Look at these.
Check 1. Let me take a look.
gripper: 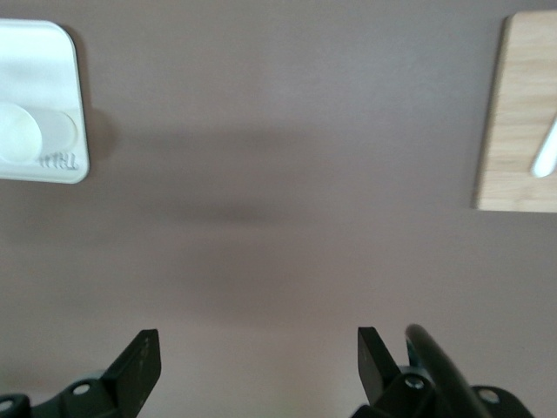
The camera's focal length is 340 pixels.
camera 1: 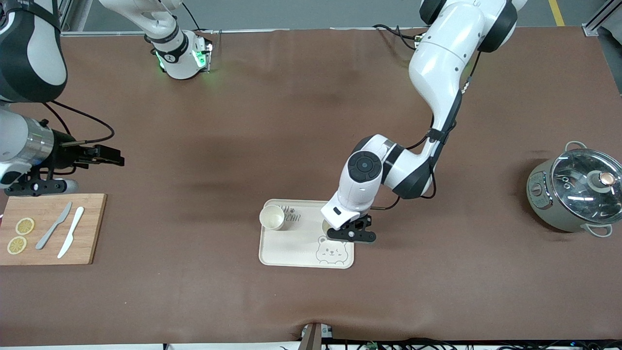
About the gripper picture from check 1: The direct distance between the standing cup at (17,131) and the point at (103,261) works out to 23.2 centimetres.
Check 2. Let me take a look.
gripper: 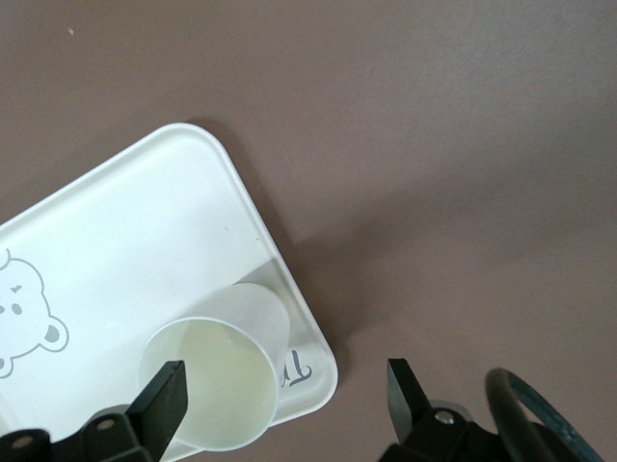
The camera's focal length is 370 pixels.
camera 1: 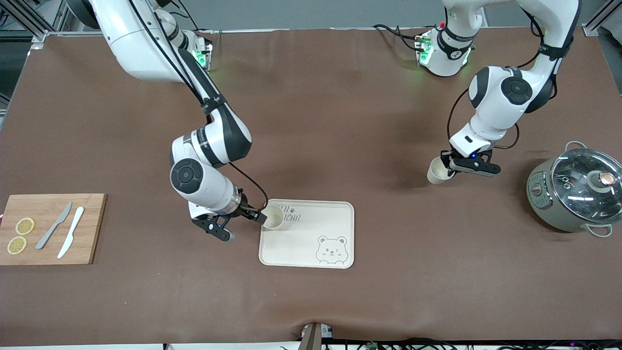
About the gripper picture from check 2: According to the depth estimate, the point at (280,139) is 24.7 centimetres from the camera.
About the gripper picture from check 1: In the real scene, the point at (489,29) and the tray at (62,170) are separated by 62.0 centimetres, point to point.
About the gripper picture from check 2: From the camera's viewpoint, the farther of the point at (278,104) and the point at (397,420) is the point at (278,104).
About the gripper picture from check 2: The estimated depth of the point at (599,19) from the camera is 21.0 centimetres.
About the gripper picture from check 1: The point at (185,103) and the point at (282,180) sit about 17.3 centimetres from each other.
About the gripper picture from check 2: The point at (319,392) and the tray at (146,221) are 17.6 centimetres apart.
